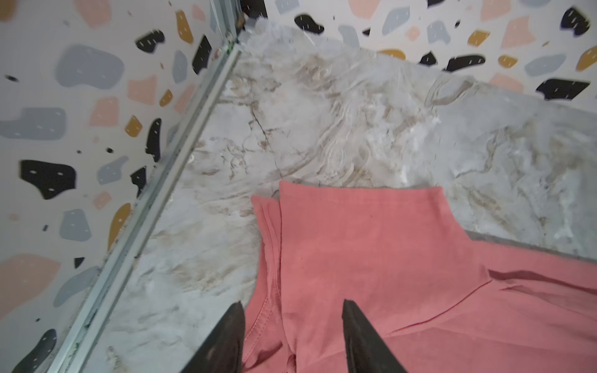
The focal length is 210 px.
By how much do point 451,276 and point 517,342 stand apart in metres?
0.08

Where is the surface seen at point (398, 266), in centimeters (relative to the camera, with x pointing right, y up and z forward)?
(11.3, -7.2, 22.7)

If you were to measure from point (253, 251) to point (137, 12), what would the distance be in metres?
0.26

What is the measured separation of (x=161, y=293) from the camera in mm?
209

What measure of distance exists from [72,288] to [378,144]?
39.0 cm

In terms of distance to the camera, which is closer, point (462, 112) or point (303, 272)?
point (303, 272)

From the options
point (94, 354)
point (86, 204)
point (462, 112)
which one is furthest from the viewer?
point (462, 112)

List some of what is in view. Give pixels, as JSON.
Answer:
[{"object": "metal rail", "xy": [155, 207]}]

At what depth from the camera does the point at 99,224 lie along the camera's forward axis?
0.787 feet

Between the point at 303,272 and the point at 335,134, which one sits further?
the point at 335,134

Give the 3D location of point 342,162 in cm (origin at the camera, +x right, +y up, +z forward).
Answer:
(6.0, 3.8, 26.3)

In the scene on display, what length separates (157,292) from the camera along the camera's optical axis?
20.9 cm

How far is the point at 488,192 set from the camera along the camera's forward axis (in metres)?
0.26

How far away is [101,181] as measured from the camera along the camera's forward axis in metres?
0.23

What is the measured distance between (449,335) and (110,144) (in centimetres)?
40.3

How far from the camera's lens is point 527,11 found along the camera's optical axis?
26.1cm

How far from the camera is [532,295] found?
0.702 ft

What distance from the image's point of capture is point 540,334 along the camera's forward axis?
0.684ft
